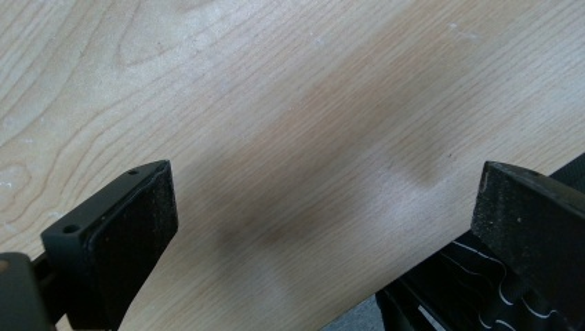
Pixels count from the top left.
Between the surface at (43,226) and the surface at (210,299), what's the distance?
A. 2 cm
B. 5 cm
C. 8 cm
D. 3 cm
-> C. 8 cm
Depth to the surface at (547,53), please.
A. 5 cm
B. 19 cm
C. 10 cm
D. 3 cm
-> C. 10 cm
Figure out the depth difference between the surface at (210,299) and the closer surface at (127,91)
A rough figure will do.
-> 3 cm.
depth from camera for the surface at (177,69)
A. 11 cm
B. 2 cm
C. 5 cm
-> A. 11 cm
